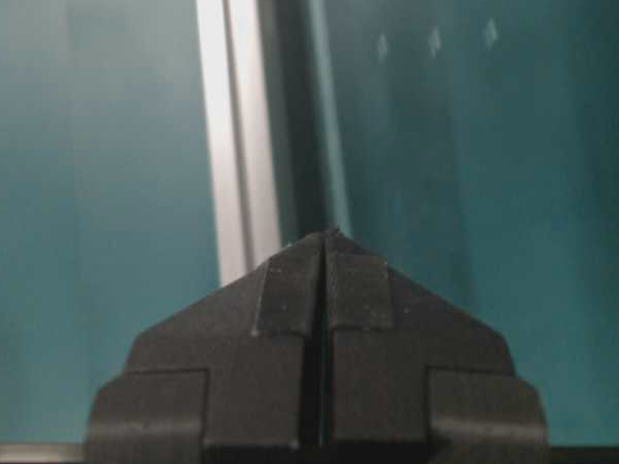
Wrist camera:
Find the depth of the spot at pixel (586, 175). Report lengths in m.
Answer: Looks like 0.338 m.
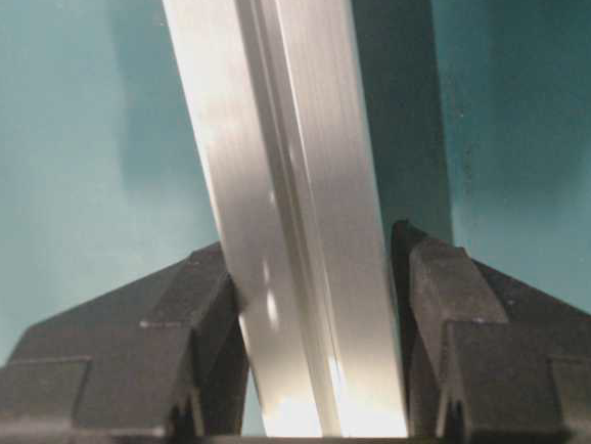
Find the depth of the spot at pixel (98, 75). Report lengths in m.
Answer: Looks like 0.166 m.
